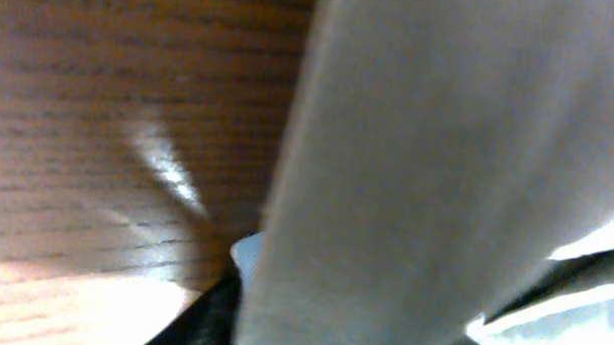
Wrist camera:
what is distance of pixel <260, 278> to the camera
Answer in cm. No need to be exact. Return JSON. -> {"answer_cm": 8}
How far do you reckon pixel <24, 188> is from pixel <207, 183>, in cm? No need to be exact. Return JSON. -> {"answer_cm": 3}
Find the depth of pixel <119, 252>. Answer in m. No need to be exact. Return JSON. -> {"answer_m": 0.07}
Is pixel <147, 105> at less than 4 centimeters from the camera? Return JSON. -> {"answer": false}
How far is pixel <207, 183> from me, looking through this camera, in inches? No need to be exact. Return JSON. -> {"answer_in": 3}
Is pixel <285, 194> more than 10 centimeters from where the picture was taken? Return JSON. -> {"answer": false}
